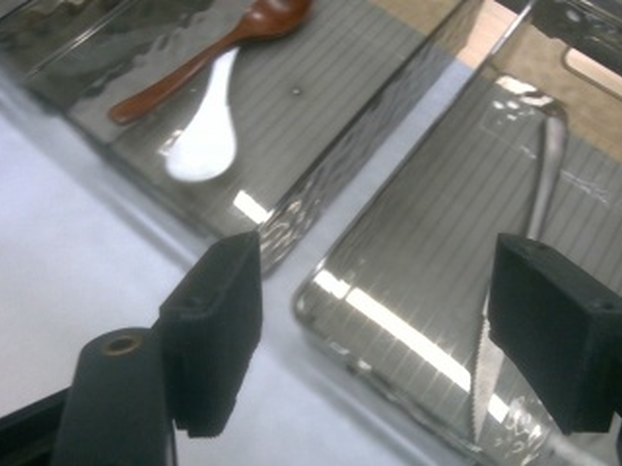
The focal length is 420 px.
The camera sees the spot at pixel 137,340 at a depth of 2.7 inches.
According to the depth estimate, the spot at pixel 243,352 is 3.4 inches from the camera.
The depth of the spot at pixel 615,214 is 10.9 inches.
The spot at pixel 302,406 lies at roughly 9.5 inches from the camera.
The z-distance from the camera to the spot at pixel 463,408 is 9.3 inches.
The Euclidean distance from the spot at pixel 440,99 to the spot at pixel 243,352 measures 11.0 inches.
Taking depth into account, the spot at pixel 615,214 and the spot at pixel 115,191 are 13.4 inches apart.
